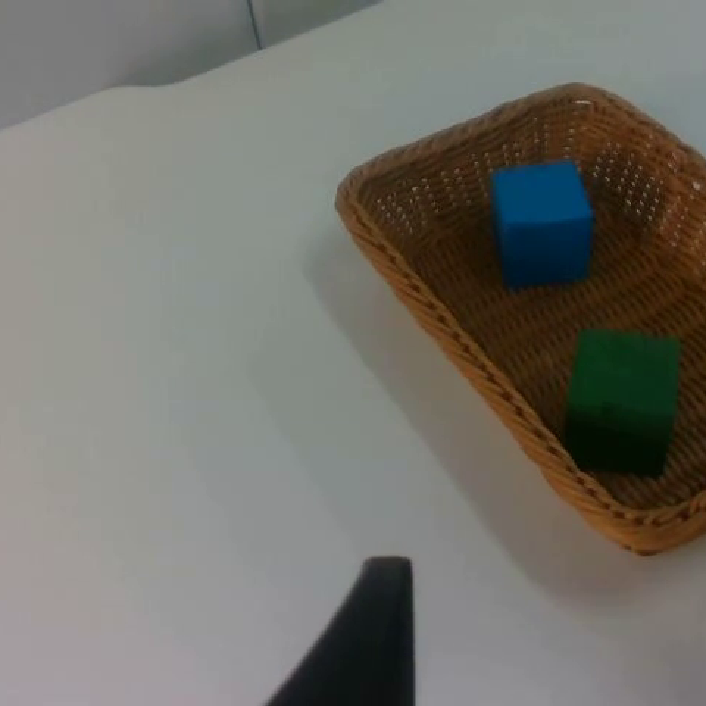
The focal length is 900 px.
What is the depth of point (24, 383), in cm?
52.2
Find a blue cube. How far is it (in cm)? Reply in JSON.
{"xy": [543, 219], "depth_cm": 49.8}
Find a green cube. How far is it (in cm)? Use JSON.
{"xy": [625, 375], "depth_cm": 42.4}
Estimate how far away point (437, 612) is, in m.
0.417
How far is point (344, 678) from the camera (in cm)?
8.4
